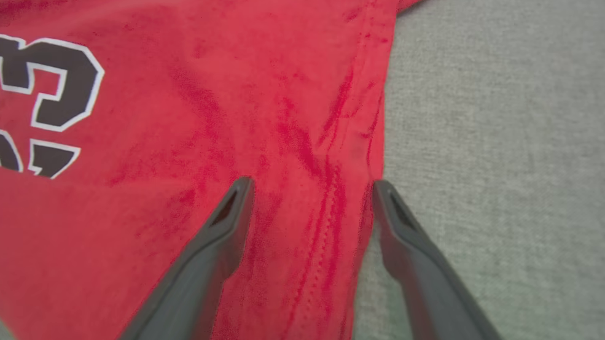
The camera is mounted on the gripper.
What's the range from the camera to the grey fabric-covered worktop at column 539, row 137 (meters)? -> roughly 0.111 meters
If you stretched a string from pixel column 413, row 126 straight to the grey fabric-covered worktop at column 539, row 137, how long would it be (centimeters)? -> roughly 4.8 centimeters
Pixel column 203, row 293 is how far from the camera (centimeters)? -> roughly 6.8 centimeters
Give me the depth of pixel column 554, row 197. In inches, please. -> roughly 3.9 inches
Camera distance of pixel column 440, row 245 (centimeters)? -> roughly 9.6 centimeters
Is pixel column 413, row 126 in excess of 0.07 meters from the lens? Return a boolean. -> true
